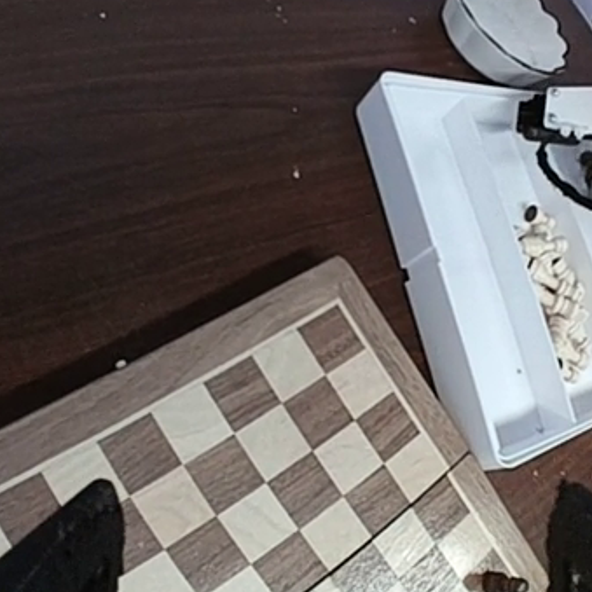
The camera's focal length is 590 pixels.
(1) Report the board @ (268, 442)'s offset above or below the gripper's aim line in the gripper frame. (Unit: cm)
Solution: down 13.3 cm
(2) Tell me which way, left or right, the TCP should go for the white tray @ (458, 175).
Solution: right
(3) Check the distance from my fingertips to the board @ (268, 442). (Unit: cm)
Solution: 19.9 cm
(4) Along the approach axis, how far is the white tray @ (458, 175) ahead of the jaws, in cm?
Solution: 36.1 cm
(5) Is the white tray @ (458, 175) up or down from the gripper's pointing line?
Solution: down
